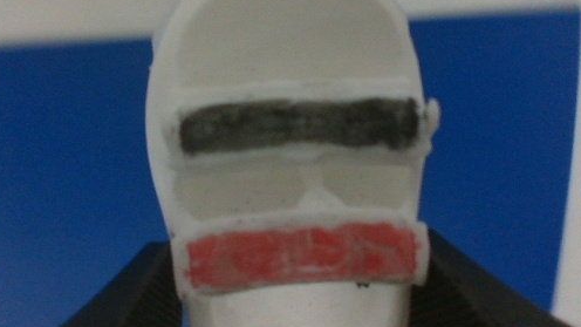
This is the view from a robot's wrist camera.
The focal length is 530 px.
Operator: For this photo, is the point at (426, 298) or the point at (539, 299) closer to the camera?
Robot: The point at (426, 298)
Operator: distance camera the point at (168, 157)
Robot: 98 mm
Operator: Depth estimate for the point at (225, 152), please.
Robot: 96 mm
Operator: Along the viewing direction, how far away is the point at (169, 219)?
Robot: 101 mm
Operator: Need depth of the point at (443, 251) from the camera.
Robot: 103 mm
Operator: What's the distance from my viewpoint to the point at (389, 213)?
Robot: 99 mm
